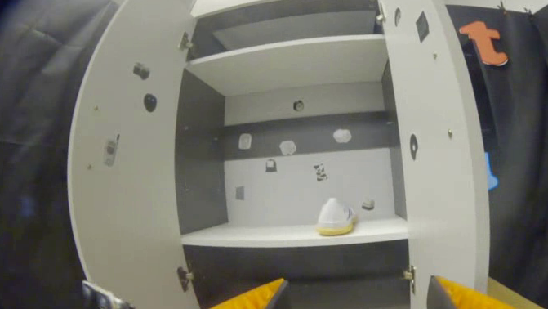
From the viewpoint of this photo, the shelf shoe near <333, 218> is 45 centimeters away.
The range from the camera to the surface at <415, 185> is 34 centimeters.
The range from the camera to the surface at <238, 105> is 85 centimeters.
The camera sees the surface at <452, 101> at a depth of 19 centimeters.
Relative to the camera, the surface at <272, 4> sits at a depth of 59 centimeters.
Between the surface at <429, 78> and the surface at <295, 141>, the more distant from the lens is the surface at <295, 141>.
